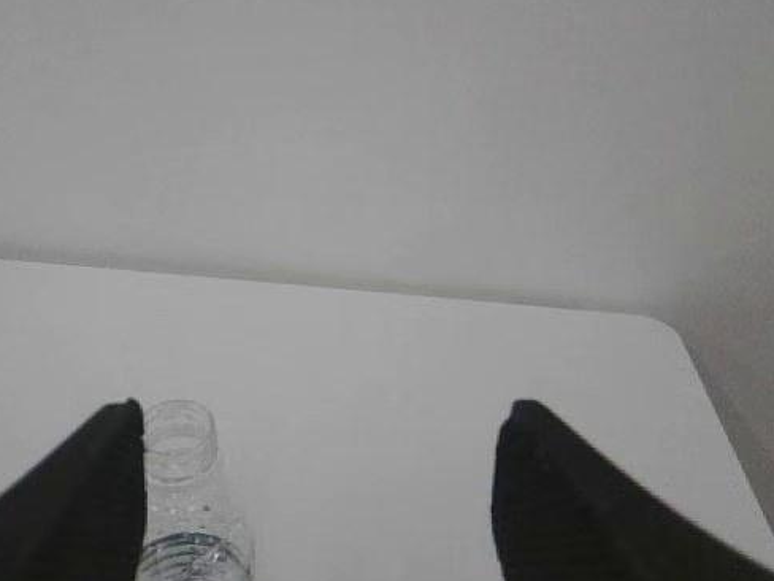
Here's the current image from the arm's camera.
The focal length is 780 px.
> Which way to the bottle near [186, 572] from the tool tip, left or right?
Left
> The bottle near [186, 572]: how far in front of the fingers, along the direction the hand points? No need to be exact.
0.13 m
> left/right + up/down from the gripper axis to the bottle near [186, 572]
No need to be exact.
Left by 0.05 m, down by 0.16 m
